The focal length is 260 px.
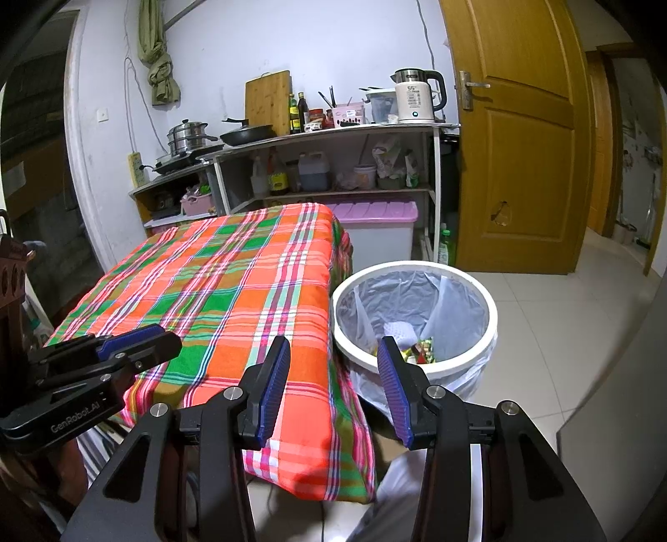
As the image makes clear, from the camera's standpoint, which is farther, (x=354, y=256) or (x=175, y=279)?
(x=354, y=256)

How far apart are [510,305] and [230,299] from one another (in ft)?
3.734

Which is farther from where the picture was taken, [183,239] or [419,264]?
[183,239]

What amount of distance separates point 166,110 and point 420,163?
72.88 inches

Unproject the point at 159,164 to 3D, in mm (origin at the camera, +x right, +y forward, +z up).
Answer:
(-993, 1123, 667)

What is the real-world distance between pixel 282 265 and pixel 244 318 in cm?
12.5

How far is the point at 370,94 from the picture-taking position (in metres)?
0.945

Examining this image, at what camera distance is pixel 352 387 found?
1.003 ft

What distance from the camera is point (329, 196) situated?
55.37 inches

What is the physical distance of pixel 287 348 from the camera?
0.114 meters

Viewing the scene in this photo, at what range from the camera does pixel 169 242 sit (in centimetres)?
59.6

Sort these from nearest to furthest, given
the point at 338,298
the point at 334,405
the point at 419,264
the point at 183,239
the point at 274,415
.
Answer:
the point at 274,415
the point at 334,405
the point at 338,298
the point at 419,264
the point at 183,239

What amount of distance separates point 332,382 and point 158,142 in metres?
1.987

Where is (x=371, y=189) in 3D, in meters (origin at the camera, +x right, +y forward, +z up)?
(0.202, 1.254, 0.466)

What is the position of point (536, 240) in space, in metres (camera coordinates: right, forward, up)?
(1.053, 1.001, 0.203)

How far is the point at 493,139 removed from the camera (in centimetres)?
82.7

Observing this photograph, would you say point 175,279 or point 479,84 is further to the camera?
point 479,84

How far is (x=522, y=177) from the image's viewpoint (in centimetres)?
87.0

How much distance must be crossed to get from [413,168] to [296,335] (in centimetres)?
118.0

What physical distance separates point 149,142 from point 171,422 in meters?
1.957

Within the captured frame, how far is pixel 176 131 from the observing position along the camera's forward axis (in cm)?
109.4

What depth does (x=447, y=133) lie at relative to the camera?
3.654 ft

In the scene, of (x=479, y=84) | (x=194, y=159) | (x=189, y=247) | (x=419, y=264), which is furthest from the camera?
(x=194, y=159)
